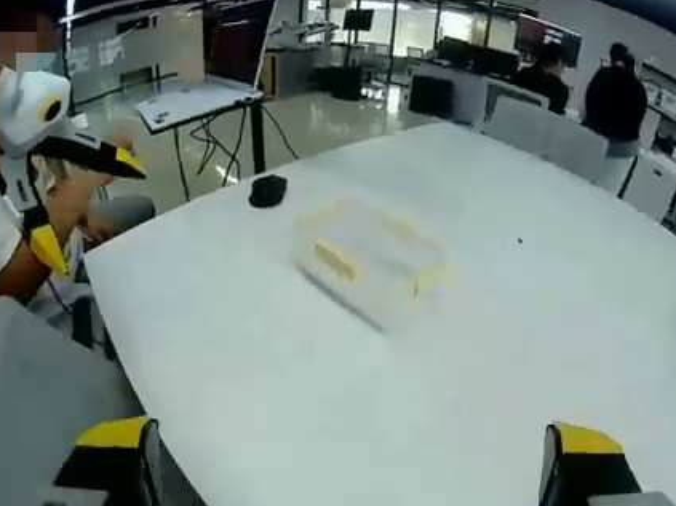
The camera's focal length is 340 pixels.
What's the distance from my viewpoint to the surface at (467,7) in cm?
372.3
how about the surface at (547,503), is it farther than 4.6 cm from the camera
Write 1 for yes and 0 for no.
1
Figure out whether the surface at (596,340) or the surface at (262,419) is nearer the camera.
surface at (262,419)
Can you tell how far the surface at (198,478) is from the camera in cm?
22.6
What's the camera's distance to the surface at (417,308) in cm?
40.3
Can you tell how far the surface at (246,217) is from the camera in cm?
55.1
